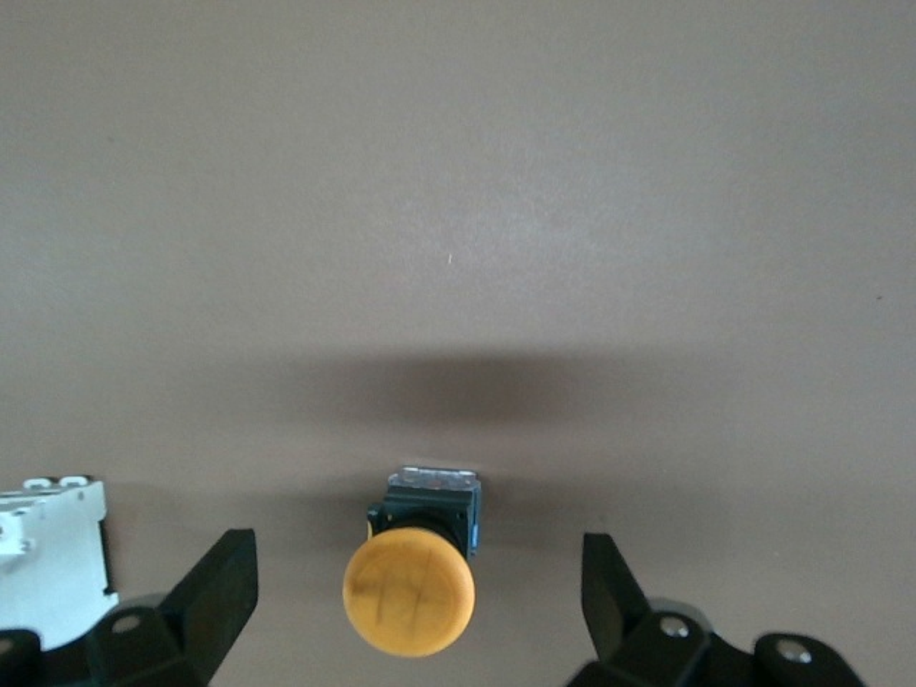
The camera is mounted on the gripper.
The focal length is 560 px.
What is the fingertip distance to the yellow cap at (408, 583) (centimeters)? Round it.
1 cm
